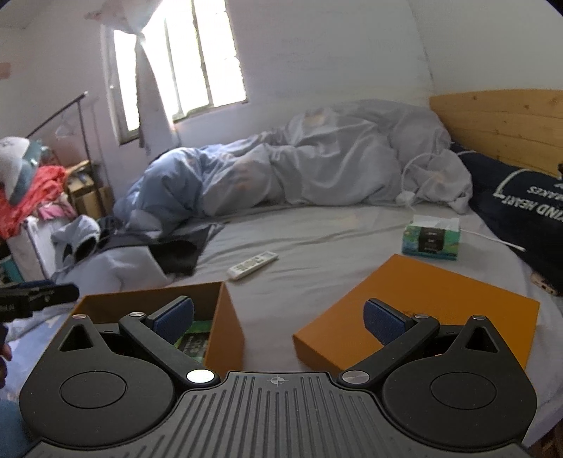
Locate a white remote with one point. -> <252, 264>
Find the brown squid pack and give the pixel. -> not visible
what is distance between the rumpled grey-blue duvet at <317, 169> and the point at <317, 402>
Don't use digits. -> eighty-six centimetres
